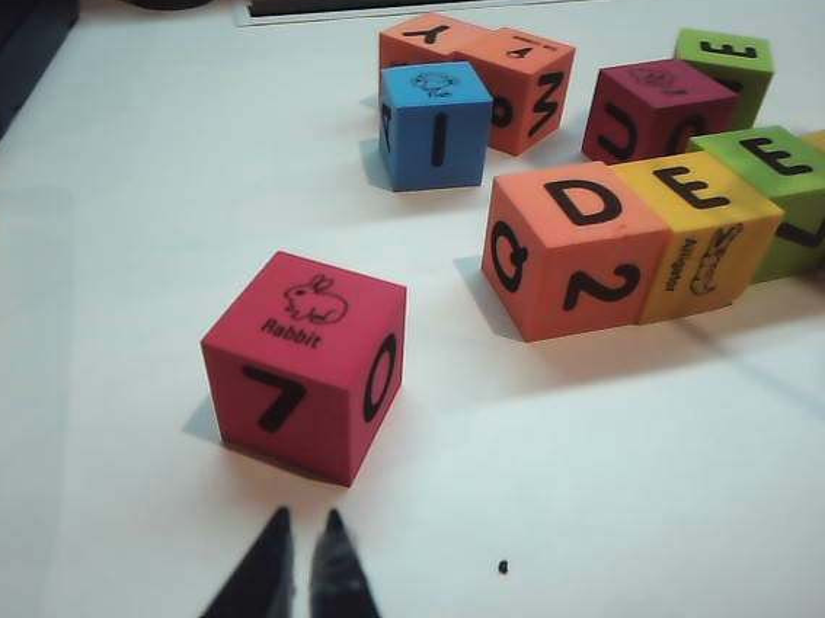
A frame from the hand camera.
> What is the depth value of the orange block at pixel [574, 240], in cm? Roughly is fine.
24 centimeters
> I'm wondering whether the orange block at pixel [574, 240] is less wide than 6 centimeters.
no
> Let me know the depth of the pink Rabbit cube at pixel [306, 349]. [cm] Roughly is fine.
20 centimeters
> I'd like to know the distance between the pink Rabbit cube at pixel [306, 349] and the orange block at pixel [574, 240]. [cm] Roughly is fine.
11 centimeters
